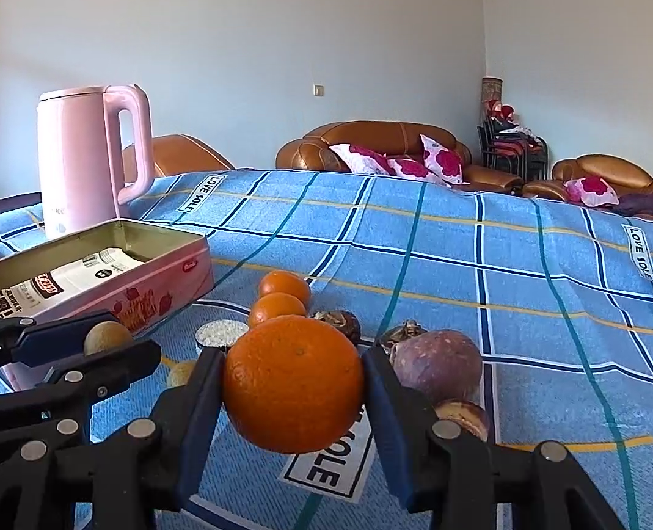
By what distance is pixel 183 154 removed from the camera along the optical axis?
126.5 centimetres

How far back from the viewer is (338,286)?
33.1 cm

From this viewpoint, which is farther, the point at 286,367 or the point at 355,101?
the point at 355,101

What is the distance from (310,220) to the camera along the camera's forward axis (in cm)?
45.2

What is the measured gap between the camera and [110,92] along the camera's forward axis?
404 millimetres

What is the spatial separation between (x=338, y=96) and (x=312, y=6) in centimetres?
80.0

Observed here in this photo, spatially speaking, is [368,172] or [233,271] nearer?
[233,271]

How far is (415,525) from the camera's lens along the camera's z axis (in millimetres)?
124

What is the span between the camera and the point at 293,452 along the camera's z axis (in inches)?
3.91

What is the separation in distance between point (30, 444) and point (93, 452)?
0.01 metres

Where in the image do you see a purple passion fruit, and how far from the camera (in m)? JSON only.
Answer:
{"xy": [437, 364], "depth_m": 0.169}

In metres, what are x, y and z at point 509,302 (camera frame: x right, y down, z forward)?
(0.161, 0.033, 0.301)

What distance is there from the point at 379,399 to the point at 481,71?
4.83 meters

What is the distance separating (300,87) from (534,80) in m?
2.83

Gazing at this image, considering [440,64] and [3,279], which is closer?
[3,279]

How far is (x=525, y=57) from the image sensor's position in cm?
343.7

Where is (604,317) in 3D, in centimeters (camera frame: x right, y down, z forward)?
(25.6, 4.8, 27.1)

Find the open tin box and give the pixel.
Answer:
[91, 279]

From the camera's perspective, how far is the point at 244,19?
7.222 ft
